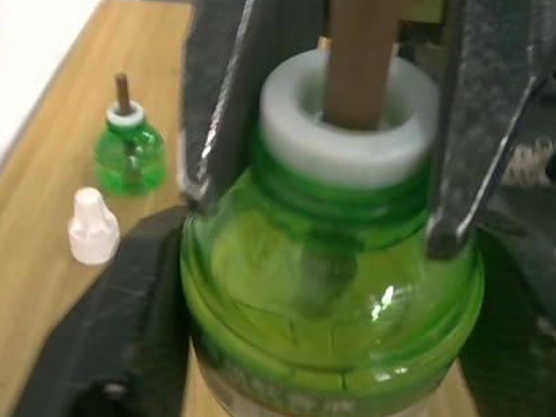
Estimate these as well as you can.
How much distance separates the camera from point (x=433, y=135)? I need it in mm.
~60 mm

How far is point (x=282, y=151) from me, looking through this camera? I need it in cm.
~6.2 cm

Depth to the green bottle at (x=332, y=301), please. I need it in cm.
~6.5 cm

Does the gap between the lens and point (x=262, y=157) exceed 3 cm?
Yes

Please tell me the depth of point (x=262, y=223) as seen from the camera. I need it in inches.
~2.6 in

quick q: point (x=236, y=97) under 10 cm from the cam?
Yes

